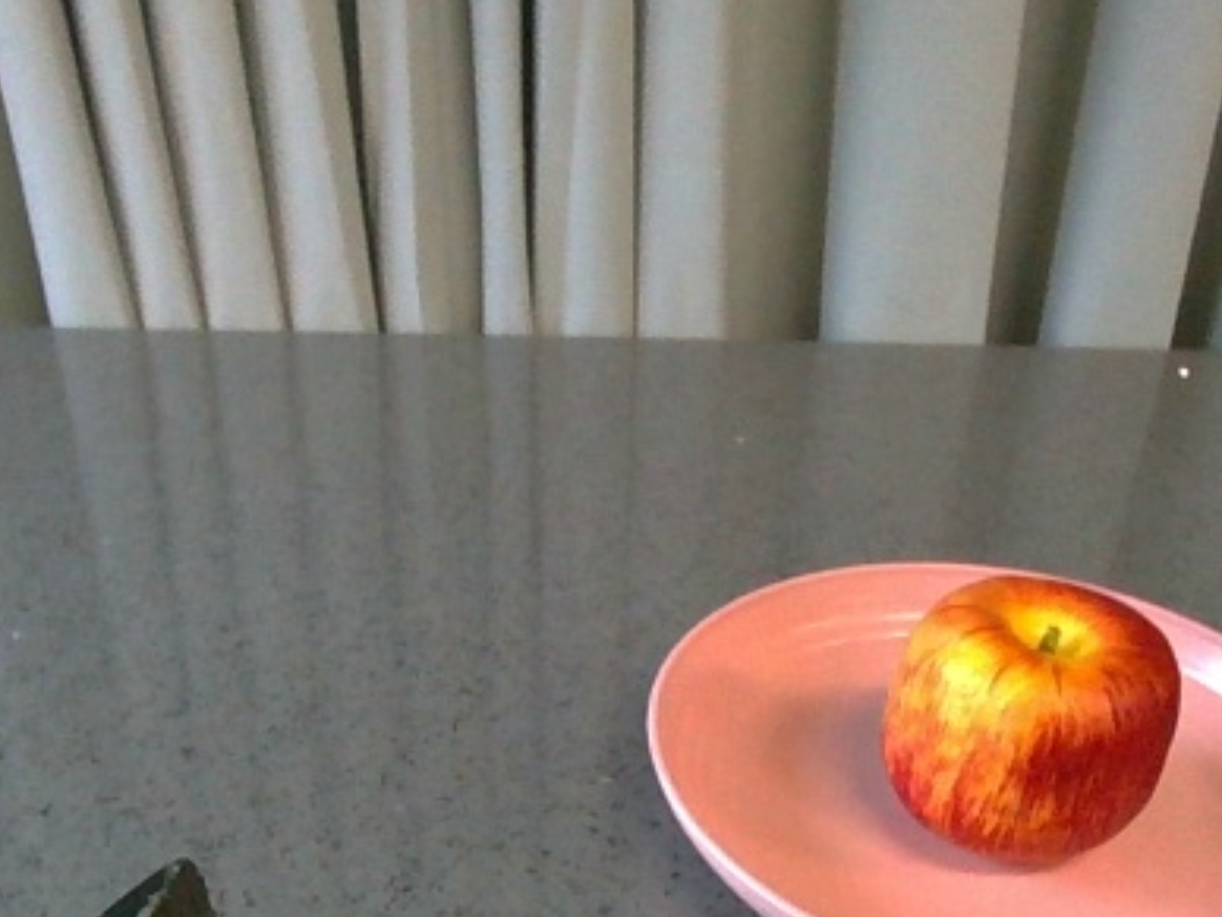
Query: Would shoving the apple rightward bring it closer to the middle of the picture?
Result: no
Query: In a per-half count of items, which half's total, left or right, does the apple add to?
Result: right
